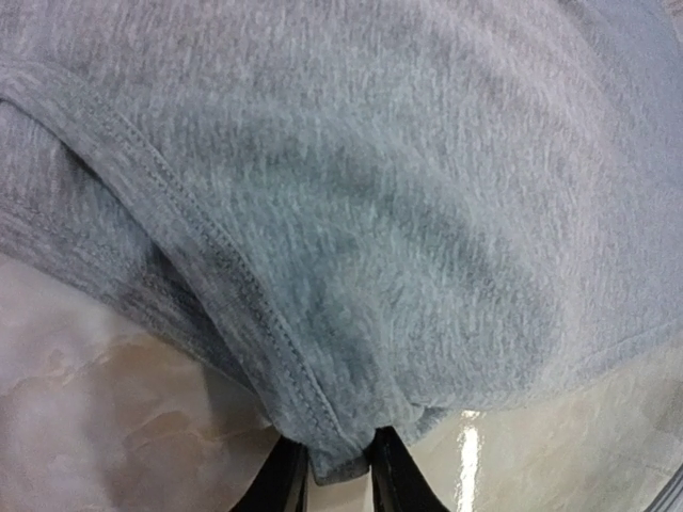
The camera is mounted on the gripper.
**Judging by depth only, is the spot at x=358, y=53 nearer to the viewer than the spot at x=127, y=207? Format: JSON**
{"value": false}

**How far are the spot at x=399, y=316 and the spot at x=485, y=210 from each other? Use cm. Format: JSON**
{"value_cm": 4.7}

**Find the distance between the spot at x=336, y=252 and the camera. Use cm. Format: JSON**
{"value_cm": 9.9}

**Depth estimate for the spot at x=485, y=210, please. Use cm. Format: JSON**
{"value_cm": 11.6}

**What distance separates the spot at x=334, y=257 from the camera? Use cm. Format: JSON**
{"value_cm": 9.8}

**Work out how far the spot at x=399, y=316 is from the camera's viewpoint. Use cm. Format: JSON**
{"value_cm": 10.4}

